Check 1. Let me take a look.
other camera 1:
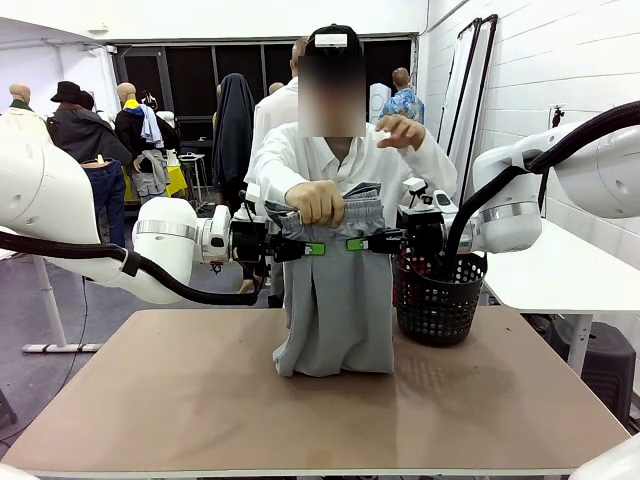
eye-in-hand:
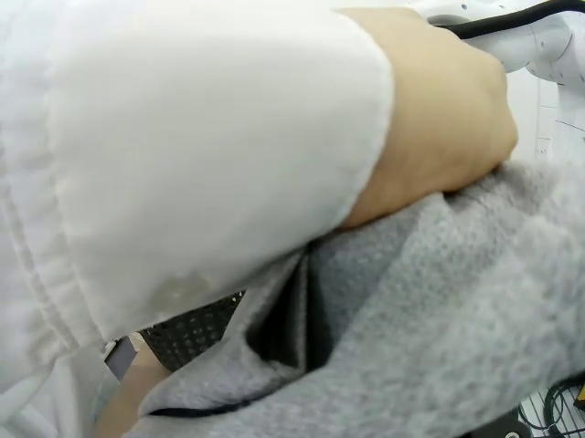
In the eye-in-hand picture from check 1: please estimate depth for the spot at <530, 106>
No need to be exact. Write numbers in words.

one hundred twenty-nine centimetres

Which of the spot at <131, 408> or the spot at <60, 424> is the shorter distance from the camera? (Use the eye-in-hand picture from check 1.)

the spot at <60, 424>

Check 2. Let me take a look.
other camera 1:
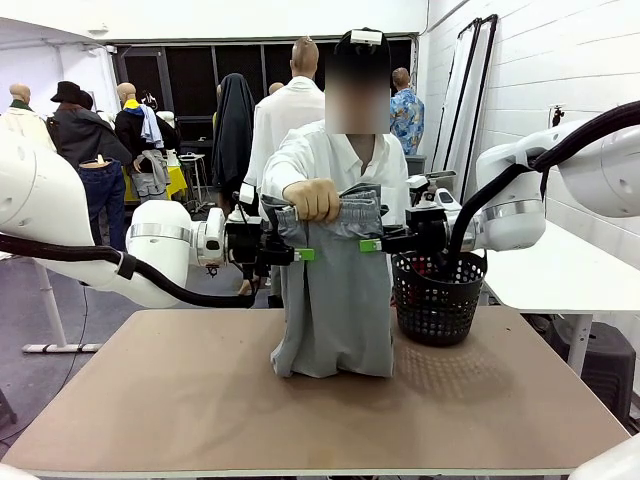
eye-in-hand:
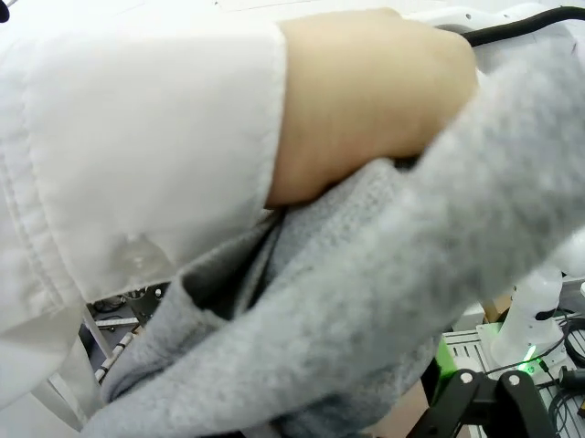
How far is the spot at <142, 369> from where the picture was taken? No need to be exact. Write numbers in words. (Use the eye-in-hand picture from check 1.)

fifty-three centimetres

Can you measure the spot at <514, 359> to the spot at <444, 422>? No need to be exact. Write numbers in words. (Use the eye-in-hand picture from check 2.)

seventy-two centimetres

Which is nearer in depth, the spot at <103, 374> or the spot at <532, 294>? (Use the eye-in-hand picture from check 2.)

the spot at <532, 294>

